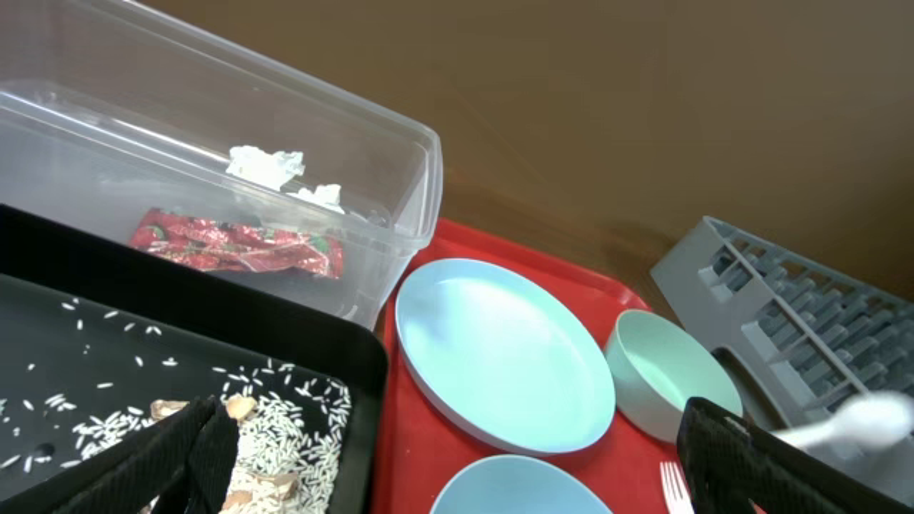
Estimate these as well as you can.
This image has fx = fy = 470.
- In this image, how far are the gripper's fingertips from the white fork? Answer in cm. Use a full sentence.
- The straight-line distance between the gripper tips and the white fork is 30.9cm.
- I'm aiming for the light green bowl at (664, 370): left or right from here? Use a full sentence.
- From the hand's current position, the light green bowl is to the right.
- Is the tool tip closer to the pale blue plate at (506, 363) or the red tray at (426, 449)? Use a full sentence.
- When the pale blue plate at (506, 363) and the red tray are compared by distance to the fingertips, the closer is the red tray.
- how far forward along the approach axis is the light green bowl relative to the finger tips
Answer in cm. Use a full sentence.
- Along where the gripper points, the separation between its tips and the light green bowl is 27.2cm.
